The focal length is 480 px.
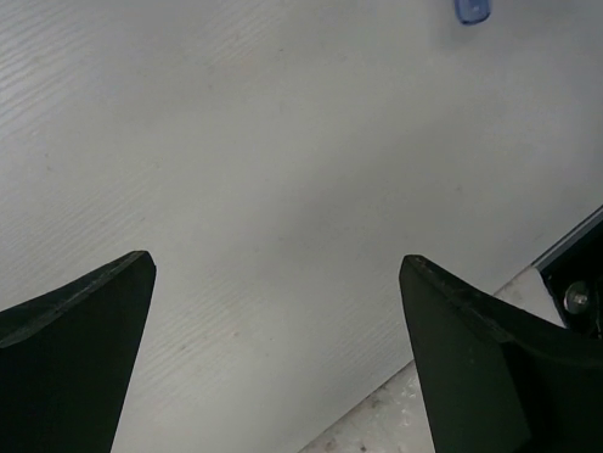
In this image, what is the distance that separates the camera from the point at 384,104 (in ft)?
1.06

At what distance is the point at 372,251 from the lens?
0.34 metres

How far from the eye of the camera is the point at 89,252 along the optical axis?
0.929 feet

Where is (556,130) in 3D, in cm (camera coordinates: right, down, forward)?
(19.9, -7.5, 36.9)

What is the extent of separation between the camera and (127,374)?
0.425 feet

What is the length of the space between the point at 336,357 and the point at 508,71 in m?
0.24

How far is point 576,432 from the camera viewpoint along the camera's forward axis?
2.42 inches

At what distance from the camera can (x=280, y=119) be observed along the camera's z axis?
30.3cm

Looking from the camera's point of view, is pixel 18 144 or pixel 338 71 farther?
pixel 338 71

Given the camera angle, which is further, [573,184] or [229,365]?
[573,184]

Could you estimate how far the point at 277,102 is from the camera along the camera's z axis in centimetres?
30.0

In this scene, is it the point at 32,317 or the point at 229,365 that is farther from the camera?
the point at 229,365

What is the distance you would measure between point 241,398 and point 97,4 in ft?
0.87

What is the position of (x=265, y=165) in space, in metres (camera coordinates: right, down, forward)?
(-0.023, -0.040, 0.305)

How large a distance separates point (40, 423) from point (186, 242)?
0.22 m

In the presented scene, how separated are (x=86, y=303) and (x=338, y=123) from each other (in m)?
0.24

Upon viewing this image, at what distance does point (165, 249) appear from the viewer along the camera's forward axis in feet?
0.97

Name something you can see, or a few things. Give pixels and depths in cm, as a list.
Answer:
- table [213, 93]: 28.7 cm
